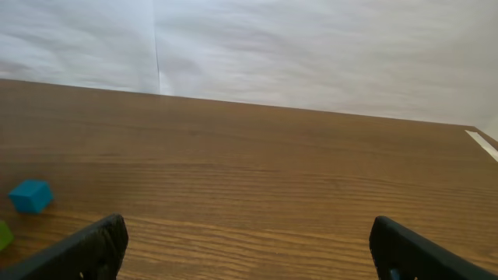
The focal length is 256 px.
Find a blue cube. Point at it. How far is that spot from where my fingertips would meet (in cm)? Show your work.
Where the fingertips would meet: at (248, 221), depth ~ 9.9 cm
Blue cube: at (32, 195), depth ~ 29.1 cm
Ahead = object depth - fingertip depth = 29.1 - 9.9 = 19.2 cm
Right of the fingertips ~ -24.9 cm
Down from the fingertips ~ 3.0 cm
Total distance = sqrt(ahead**2 + right**2 + down**2) = sqrt(19.2**2 + (-24.9)**2 + 3.0**2) = 31.6 cm
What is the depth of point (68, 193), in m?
0.333
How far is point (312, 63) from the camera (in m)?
0.583
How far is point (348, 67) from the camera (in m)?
0.585
